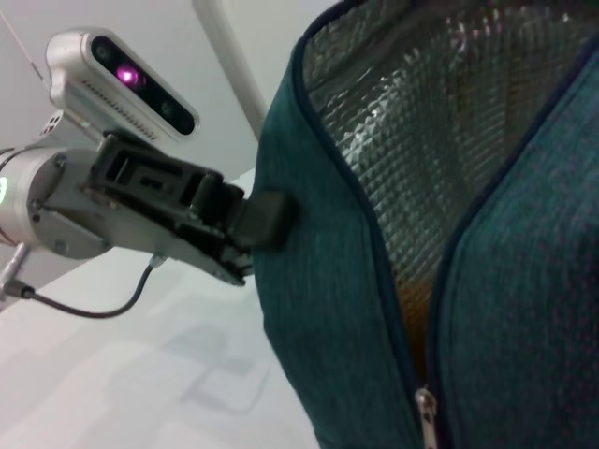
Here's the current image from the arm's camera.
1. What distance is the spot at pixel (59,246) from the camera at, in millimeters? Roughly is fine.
239 mm.
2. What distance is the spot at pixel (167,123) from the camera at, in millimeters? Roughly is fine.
303 mm.
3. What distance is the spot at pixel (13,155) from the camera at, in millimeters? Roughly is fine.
252 mm.
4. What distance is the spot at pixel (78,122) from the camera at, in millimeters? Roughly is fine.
285 mm.
